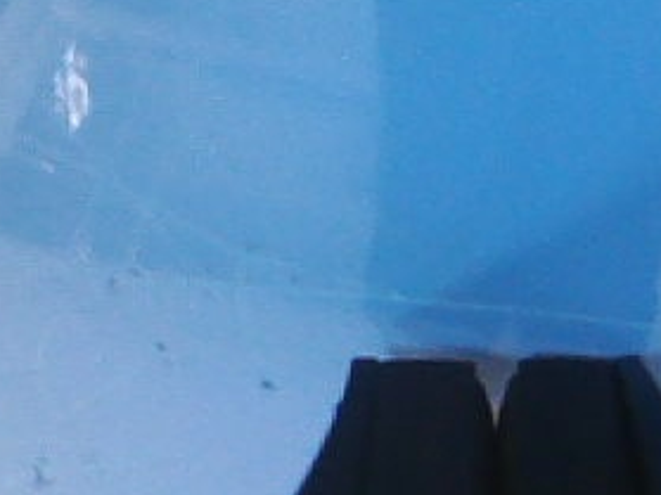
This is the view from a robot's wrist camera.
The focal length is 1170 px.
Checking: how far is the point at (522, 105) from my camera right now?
about 9.4 centimeters
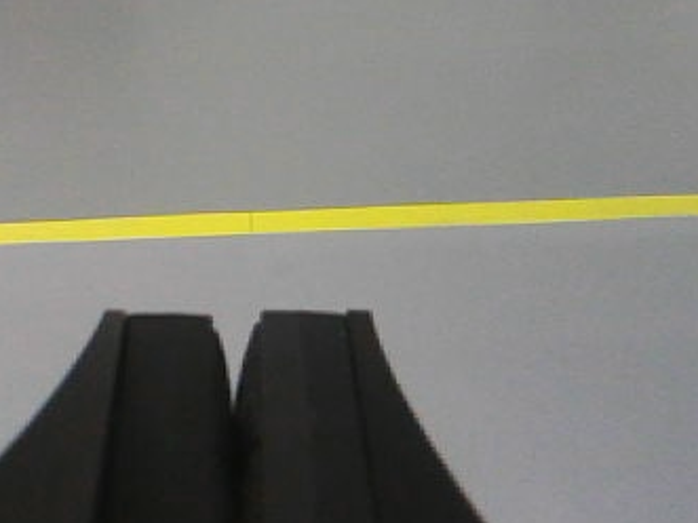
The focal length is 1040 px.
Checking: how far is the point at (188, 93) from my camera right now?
about 187.1 centimeters
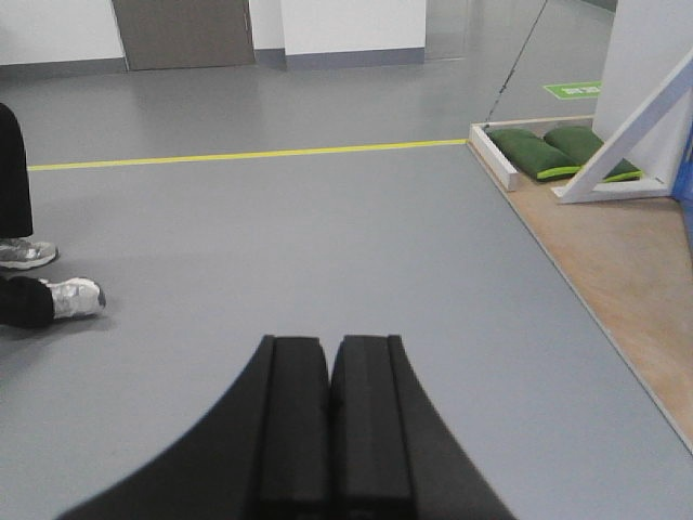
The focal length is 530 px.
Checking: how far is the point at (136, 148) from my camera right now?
about 259.4 centimeters
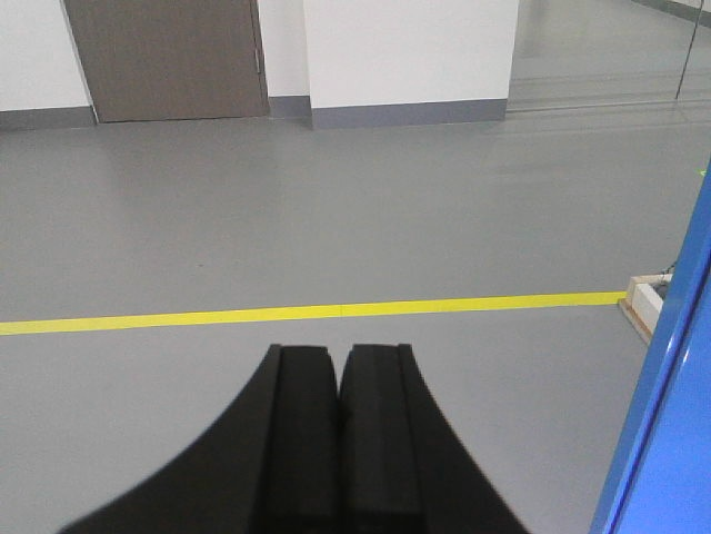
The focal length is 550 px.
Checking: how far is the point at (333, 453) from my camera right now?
about 8.9 centimeters
